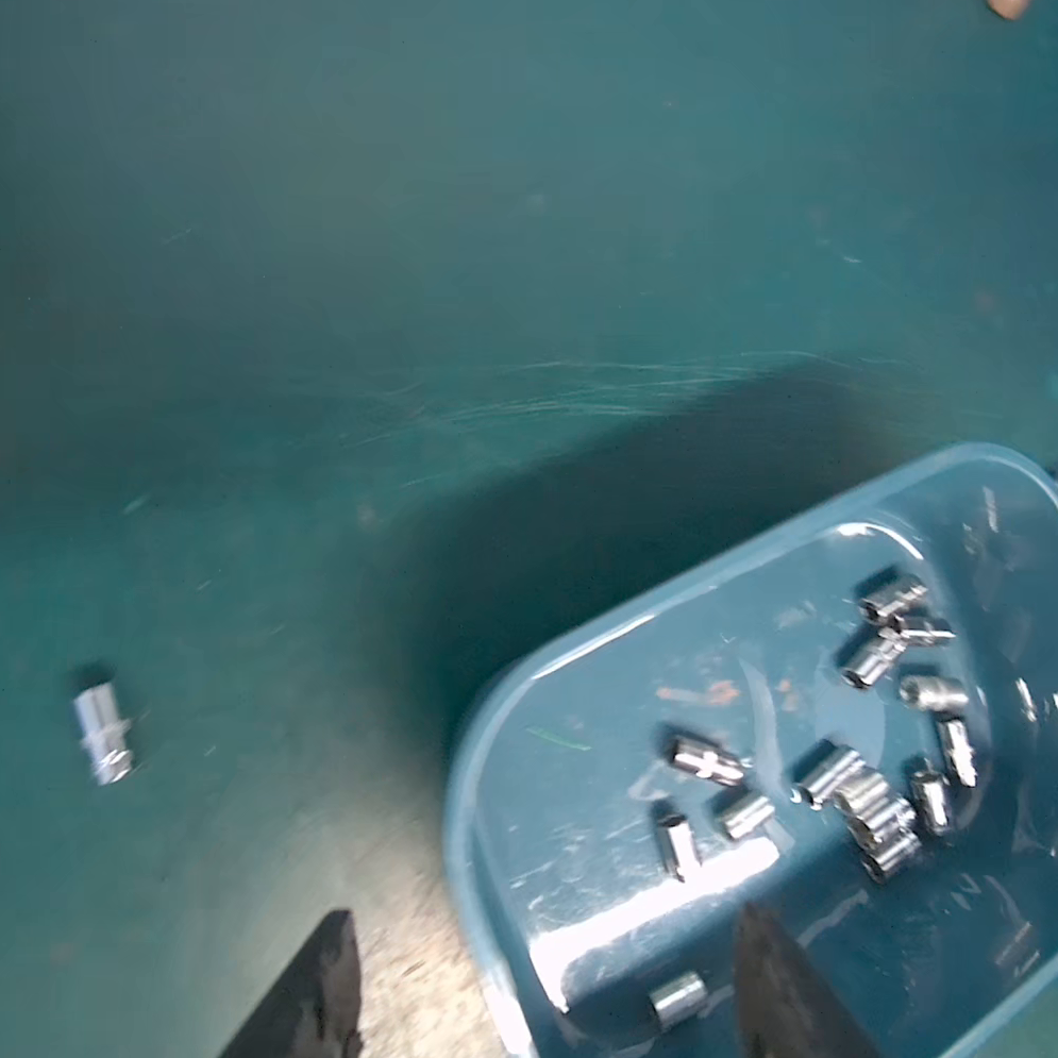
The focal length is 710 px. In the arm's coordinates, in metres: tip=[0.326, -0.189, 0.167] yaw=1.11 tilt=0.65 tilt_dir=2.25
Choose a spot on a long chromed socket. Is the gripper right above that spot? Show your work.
Long chromed socket: pixel (103, 731)
Going straight down, the gripper lands at: (416, 696)
Error right in the image ≈ -0.090 m
Error up in the image ≈ -0.003 m
Image right, in the arm's axes = (cos(yaw), sin(yaw)) = (cos(1.11), sin(1.11)) = (0.445, 0.896)
Image up, in the arm's axes = (-sin(yaw), cos(yaw)) = (-0.896, 0.445)
Move = error right · image right + error up · image up = -0.090 · (0.445, 0.896) + (-0.003) · (-0.896, 0.445) = (-0.037, -0.082) m
New position = tip + move = (0.326, -0.189) + (-0.037, -0.082) = (0.289, -0.271) m
Length of the move = √((-0.037)² + (-0.082)²) = 0.090 m
Lined up (within 0.02 m)? 0.090 ≥ 0.02, so no
